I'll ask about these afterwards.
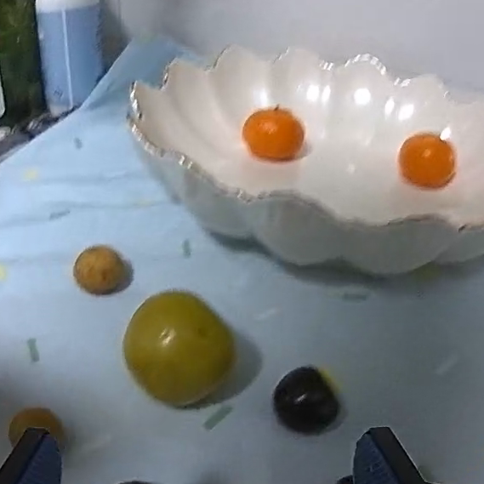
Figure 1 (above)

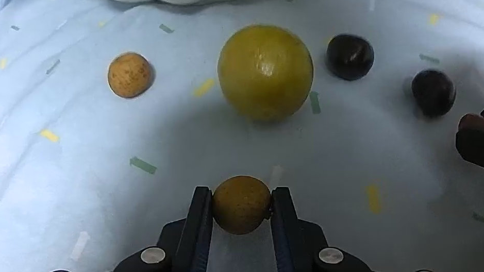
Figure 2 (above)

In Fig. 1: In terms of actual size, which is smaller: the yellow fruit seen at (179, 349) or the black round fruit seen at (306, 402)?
the black round fruit
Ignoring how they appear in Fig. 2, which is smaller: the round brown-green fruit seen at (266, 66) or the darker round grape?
the darker round grape
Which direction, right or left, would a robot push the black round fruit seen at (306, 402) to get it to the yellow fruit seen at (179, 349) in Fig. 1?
left
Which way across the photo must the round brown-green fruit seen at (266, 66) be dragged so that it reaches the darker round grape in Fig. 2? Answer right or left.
right
